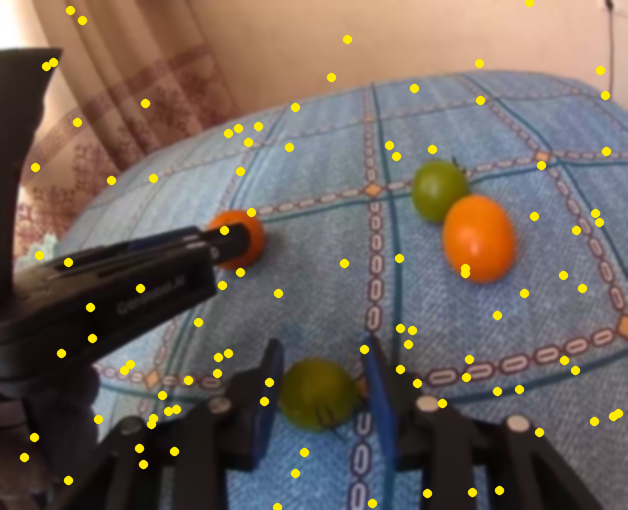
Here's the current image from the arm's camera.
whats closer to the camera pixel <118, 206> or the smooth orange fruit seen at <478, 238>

Of the smooth orange fruit seen at <478, 238> and pixel <118, 206>, the one nearer the lens is the smooth orange fruit seen at <478, 238>.

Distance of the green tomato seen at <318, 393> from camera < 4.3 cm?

no

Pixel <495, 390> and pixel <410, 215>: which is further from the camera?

Of the two, pixel <495, 390> and pixel <410, 215>, the farther is pixel <410, 215>.

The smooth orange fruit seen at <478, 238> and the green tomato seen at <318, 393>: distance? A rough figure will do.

As the crow flies, the smooth orange fruit seen at <478, 238> to the green tomato seen at <318, 393> is 9 cm.

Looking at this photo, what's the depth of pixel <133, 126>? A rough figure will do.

The camera is separated from pixel <133, 126> by 58 cm.

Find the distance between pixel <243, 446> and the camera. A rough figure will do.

As far as I can tell, pixel <243, 446> is 6 cm from the camera.

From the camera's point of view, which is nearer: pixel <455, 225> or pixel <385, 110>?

Of pixel <385, 110> and pixel <455, 225>, the one nearer the lens is pixel <455, 225>.

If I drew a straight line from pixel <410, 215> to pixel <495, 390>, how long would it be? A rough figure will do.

Pixel <410, 215> and pixel <495, 390> are 11 cm apart.

